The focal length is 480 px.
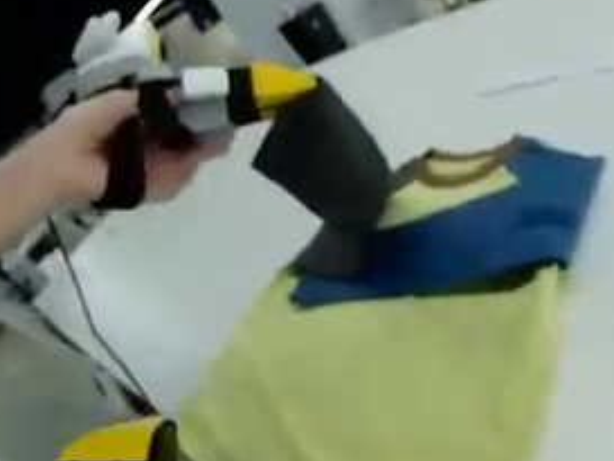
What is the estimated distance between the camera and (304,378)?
0.41m

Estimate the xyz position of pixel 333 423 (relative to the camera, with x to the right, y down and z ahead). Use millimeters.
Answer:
(14, 147, 345)

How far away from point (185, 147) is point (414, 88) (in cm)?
58.3

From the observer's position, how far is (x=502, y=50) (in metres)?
0.75

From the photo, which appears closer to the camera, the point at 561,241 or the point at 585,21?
the point at 561,241

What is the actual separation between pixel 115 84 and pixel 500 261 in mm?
327

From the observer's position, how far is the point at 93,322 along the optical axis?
93.5 cm

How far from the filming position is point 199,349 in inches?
22.34

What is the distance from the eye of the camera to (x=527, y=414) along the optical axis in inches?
9.80

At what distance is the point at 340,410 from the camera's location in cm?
35.2

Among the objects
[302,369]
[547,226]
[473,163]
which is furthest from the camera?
[473,163]

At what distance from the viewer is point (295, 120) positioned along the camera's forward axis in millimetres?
357

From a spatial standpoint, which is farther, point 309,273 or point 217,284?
point 217,284

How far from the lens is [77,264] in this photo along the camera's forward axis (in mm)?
1563

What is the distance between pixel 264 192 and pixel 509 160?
0.49 meters

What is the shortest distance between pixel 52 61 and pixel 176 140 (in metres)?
6.25

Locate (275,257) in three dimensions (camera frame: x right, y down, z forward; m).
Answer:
(-0.042, 0.035, 0.627)

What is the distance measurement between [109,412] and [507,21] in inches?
39.99

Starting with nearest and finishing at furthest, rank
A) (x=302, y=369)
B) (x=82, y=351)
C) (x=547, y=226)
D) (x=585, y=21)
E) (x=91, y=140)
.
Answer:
(x=91, y=140) < (x=547, y=226) < (x=302, y=369) < (x=585, y=21) < (x=82, y=351)

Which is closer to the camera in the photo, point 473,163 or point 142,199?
point 142,199

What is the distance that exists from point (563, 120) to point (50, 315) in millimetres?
1402

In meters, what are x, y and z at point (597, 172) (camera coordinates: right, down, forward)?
(0.253, -0.052, 0.363)

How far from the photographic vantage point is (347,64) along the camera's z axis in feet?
4.42
